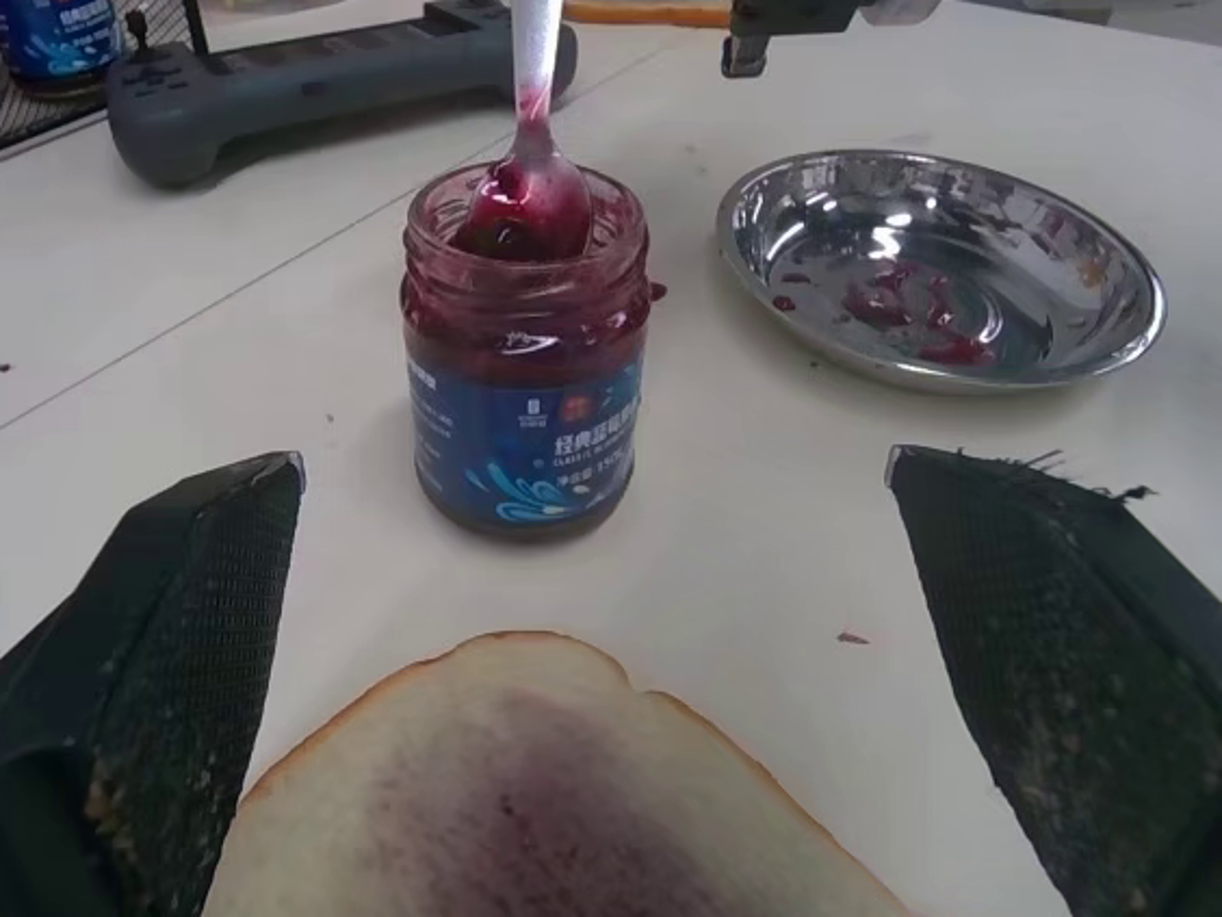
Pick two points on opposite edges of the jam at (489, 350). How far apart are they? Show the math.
True size ≈ 5.3 cm
Edges: (405, 347), (641, 357)
Size in pixels = √((641 - 405)² + (357 - 347)²) = 236 px
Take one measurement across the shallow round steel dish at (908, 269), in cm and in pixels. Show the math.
True size ≈ 14.1 cm
Edges: (719, 236), (1163, 314)
Size in pixels = √((1163 - 719)² + (314 - 236)²) = 451 px
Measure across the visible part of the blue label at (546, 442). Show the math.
True size ≈ 5.2 cm
Edges: (417, 442), (631, 442)
Size in pixels = 631 - 417 = 214 px
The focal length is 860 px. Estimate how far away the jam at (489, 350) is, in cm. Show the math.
Distance = focal length × true size / size in pixels = 860 × 5.3 / 236 = 19.3 cm
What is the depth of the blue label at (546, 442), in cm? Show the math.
Distance = focal length × true size / size in pixels = 860 × 5.2 / 214 = 20.9 cm
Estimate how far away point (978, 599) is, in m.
0.083
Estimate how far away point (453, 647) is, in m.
0.201
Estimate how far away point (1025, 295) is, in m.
0.304
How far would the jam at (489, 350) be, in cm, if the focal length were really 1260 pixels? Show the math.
Distance = focal length × true size / size in pixels = 1260 × 5.3 / 236 = 28.3 cm
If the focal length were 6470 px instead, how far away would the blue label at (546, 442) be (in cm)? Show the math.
Distance = focal length × true size / size in pixels = 6470 × 5.2 / 214 = 157.2 cm
